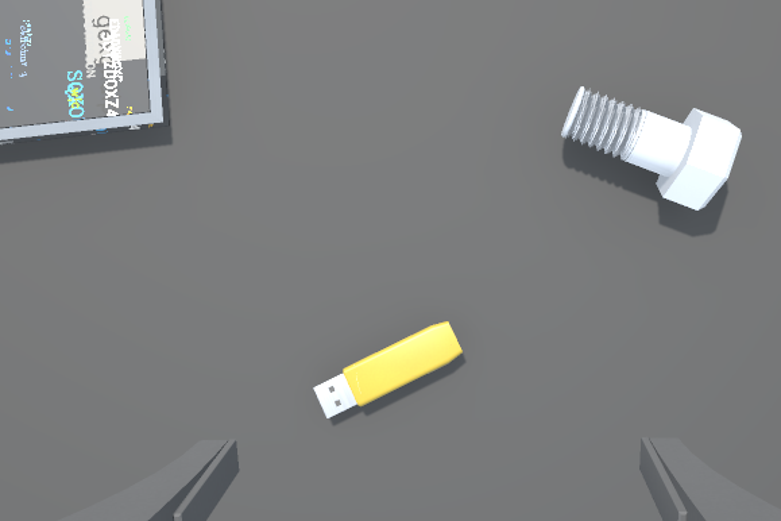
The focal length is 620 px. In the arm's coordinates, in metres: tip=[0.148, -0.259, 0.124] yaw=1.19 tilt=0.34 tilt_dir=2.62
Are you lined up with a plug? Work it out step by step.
Plug: at (389, 369)
Where the gripper would land: (441, 408)
Offset right in the image ≈ -0.019 m
Offset up in the image ≈ 0.014 m
Image right, in the arm's axes = (cos(yaw), sin(yaw)) = (cos(1.19), sin(1.19)) = (0.372, 0.928)
Image up, in the arm's axes = (-sin(yaw), cos(yaw)) = (-0.928, 0.372)
Move = offset right · image right + offset up · image up = -0.019 · (0.372, 0.928) + 0.014 · (-0.928, 0.372) = (-0.020, -0.012) m
New position = tip + move = (0.148, -0.259) + (-0.020, -0.012) = (0.128, -0.271) m
Distance to move = √((-0.020)² + (-0.012)²) = 0.023 m
Lined up (within 0.02 m)? 0.023 ≥ 0.02, so no
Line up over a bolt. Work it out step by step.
Bolt: at (660, 145)
Where the gripper would land: (441, 408)
Offset right in the image ≈ 0.076 m
Offset up in the image ≈ 0.092 m
Image right, in the arm's axes = (cos(yaw), sin(yaw)) = (cos(1.19), sin(1.19)) = (0.372, 0.928)
Image up, in the arm's axes = (-sin(yaw), cos(yaw)) = (-0.928, 0.372)
Move = offset right · image right + offset up · image up = 0.076 · (0.372, 0.928) + 0.092 · (-0.928, 0.372) = (-0.057, 0.105) m
New position = tip + move = (0.148, -0.259) + (-0.057, 0.105) = (0.091, -0.154) m
Distance to move = √((-0.057)² + 0.105²) = 0.119 m
Lined up to begin with (within 0.02 m)? 0.119 ≥ 0.02, so no
